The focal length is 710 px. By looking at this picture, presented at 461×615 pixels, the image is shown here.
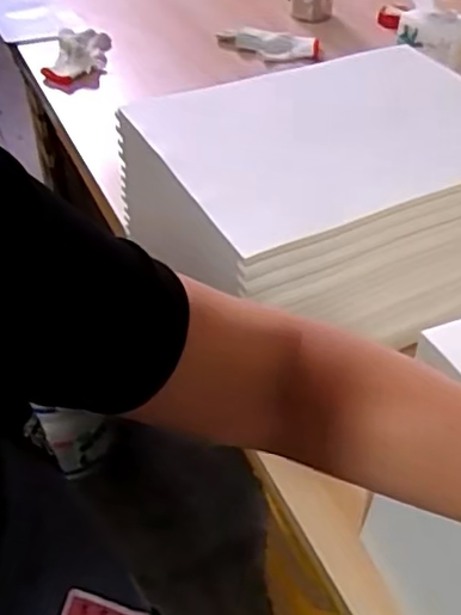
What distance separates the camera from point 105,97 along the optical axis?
126.1cm

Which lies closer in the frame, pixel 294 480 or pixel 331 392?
pixel 331 392

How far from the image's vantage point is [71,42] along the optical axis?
132.1 centimetres

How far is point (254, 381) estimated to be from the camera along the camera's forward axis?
0.378 metres

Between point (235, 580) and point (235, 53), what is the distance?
1.047m

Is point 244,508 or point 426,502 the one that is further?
point 244,508

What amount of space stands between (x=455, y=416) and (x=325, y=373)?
7.0 cm

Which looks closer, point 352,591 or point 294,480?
point 352,591

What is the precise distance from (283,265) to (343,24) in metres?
1.037

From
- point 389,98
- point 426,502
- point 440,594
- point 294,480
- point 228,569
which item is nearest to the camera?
point 426,502

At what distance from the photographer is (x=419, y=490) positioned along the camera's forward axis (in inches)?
14.39

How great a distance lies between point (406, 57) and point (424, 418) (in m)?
0.615

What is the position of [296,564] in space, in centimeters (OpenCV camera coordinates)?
(8.0, 31.2, 84.6)

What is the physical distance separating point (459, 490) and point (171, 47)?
4.079 ft

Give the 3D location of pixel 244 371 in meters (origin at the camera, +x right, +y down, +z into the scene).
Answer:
(0.008, 0.035, 0.377)

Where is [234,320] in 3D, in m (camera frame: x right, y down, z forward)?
(0.002, 0.007, 0.374)

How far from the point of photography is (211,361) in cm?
37.6

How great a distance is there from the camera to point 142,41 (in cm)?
146.8

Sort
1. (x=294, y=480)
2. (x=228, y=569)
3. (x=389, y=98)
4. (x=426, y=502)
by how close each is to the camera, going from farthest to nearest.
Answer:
(x=228, y=569), (x=389, y=98), (x=294, y=480), (x=426, y=502)

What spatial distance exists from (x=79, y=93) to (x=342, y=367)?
101.9cm

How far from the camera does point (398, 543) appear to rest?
1.890 feet

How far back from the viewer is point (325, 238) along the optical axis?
0.611m

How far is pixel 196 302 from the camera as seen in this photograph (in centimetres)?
36.8
